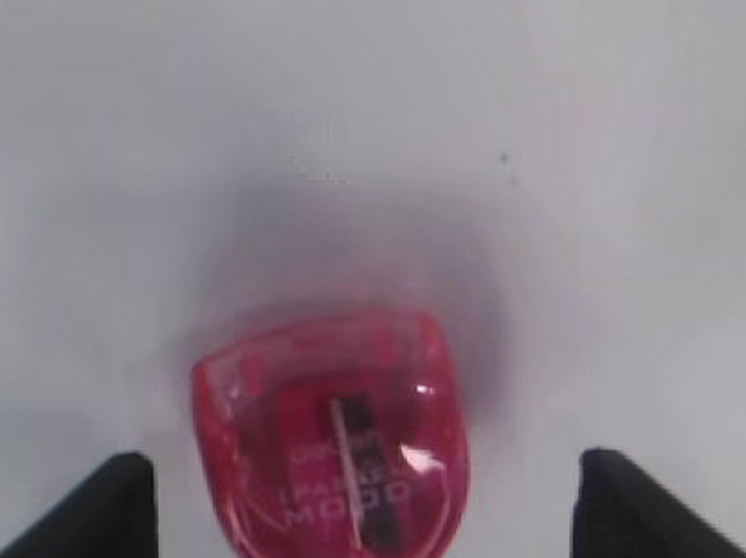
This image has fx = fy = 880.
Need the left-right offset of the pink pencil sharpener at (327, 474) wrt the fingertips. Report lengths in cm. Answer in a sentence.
Taken left-right from the claw, the pink pencil sharpener at (327, 474) is located 0.6 centimetres left.
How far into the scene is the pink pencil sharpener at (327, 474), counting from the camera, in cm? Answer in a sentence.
The distance between the lens and the pink pencil sharpener at (327, 474) is 11.9 centimetres.
